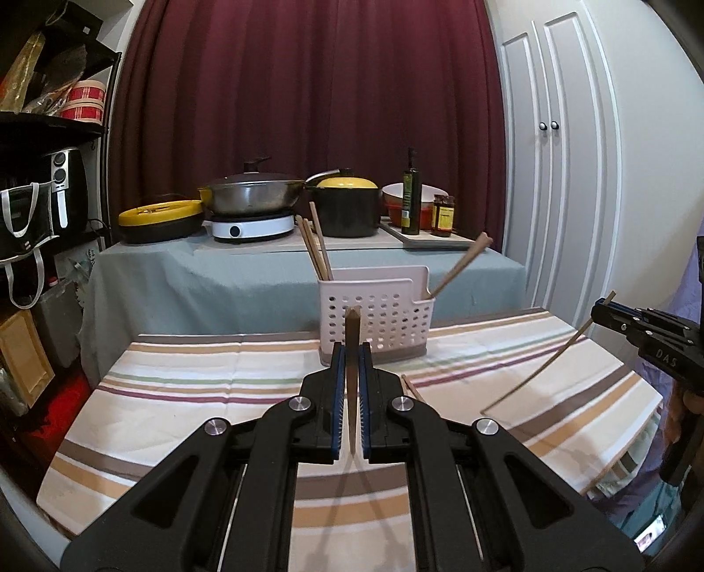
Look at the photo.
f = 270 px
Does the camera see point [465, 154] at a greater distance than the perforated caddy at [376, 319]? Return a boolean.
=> True
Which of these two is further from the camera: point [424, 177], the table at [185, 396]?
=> Point [424, 177].
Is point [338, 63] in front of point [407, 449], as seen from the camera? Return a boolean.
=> False
